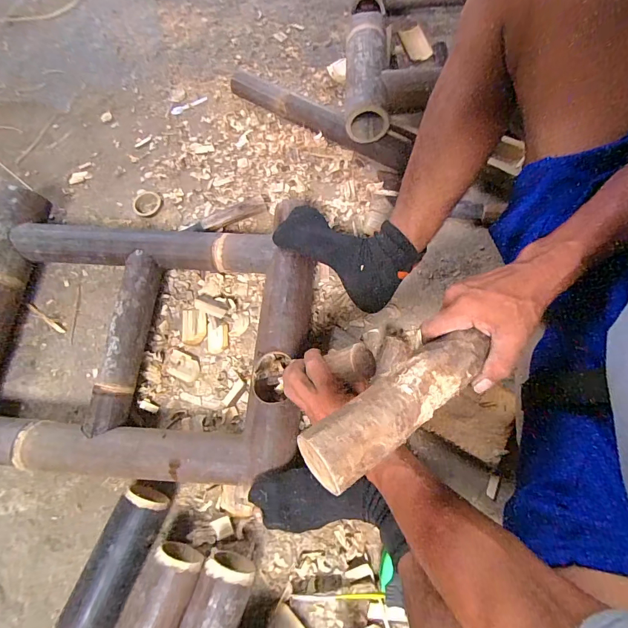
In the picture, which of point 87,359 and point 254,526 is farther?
point 87,359

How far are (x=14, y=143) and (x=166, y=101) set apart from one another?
33.4 cm

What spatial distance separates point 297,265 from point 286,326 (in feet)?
0.33

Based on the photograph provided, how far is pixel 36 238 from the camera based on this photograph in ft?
2.04

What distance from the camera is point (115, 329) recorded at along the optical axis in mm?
574

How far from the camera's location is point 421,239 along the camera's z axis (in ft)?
1.77

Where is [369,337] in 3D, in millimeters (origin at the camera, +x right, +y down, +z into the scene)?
(97, 40, 633)

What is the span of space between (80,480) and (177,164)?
2.017 ft

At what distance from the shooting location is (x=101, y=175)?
0.77 m

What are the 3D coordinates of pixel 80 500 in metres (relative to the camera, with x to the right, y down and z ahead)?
(-0.358, 0.285, 0.561)

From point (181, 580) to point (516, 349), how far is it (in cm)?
47.8

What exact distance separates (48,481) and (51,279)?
1.161ft

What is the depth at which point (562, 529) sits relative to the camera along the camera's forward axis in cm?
32.0

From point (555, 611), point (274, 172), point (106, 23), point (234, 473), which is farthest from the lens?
point (106, 23)

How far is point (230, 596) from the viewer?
45.7 centimetres

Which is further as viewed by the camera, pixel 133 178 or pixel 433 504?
pixel 133 178

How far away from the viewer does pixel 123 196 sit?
744mm

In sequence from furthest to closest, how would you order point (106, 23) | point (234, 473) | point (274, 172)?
point (106, 23) → point (274, 172) → point (234, 473)

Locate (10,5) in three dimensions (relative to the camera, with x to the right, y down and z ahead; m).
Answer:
(-0.760, -0.773, 0.917)

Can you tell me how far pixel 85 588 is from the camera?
0.47 meters

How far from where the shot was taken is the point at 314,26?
893 millimetres

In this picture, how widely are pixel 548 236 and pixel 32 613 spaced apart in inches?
31.87

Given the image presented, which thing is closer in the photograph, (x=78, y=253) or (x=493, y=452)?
(x=493, y=452)
